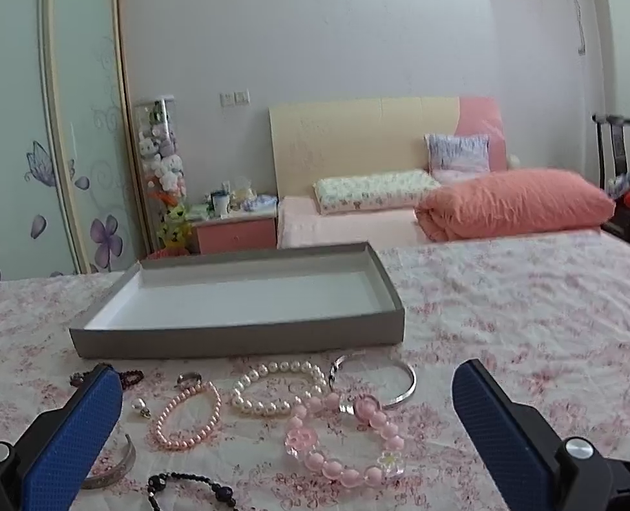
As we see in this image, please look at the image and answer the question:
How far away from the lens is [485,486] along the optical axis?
19.0 cm

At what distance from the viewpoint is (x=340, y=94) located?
228.0cm

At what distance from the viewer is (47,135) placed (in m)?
1.369

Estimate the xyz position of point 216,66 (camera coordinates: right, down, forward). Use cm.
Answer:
(-58.0, -114.6, 217.2)

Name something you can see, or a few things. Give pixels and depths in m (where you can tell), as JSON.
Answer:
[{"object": "black bead bracelet", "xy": [195, 510]}, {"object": "empty grey tray", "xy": [238, 339], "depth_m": 0.342}, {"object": "silver bangle", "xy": [379, 379]}, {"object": "white pearl bracelet", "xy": [278, 390]}, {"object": "pink pearl bracelet", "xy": [184, 417]}, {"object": "chunky pink bead bracelet", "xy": [344, 443]}]

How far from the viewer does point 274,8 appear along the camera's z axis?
6.825 ft

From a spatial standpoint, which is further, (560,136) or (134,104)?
(560,136)

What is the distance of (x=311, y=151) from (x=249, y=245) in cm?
66.6

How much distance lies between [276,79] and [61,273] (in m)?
1.621

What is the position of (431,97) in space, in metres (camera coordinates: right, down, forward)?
(0.746, -0.989, 2.295)

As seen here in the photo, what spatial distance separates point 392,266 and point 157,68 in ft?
7.398

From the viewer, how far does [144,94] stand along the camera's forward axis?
2.180m

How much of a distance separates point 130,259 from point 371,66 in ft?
6.077

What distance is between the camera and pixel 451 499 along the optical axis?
0.612 ft

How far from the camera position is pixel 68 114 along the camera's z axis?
1503mm

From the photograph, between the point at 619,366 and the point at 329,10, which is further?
the point at 329,10

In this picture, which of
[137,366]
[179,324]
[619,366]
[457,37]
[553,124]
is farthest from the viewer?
[553,124]

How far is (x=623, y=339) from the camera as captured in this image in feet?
0.968
